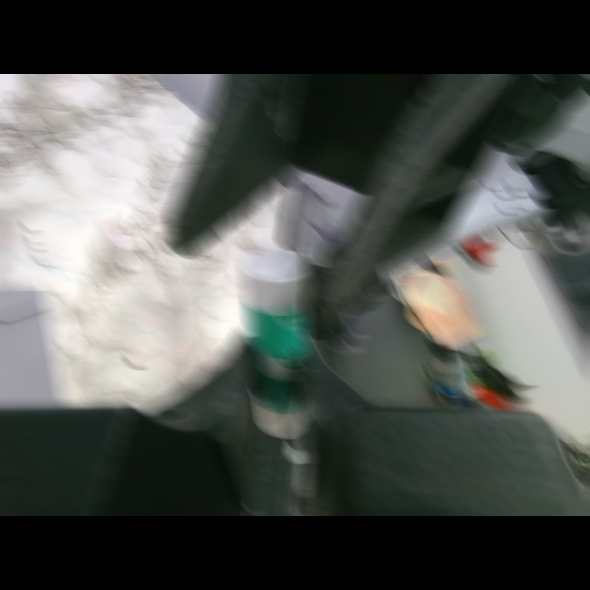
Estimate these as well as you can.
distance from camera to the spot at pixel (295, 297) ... 11 cm
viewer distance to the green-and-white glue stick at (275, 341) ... 12 cm
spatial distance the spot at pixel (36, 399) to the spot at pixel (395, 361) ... 55 cm
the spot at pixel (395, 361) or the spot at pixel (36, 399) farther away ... the spot at pixel (395, 361)
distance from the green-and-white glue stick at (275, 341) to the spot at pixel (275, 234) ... 50 cm
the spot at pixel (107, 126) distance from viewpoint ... 46 cm
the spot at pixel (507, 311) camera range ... 247 cm
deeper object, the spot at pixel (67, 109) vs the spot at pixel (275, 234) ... the spot at pixel (275, 234)
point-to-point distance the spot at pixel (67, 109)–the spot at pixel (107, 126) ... 4 cm
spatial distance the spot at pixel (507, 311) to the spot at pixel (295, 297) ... 276 cm
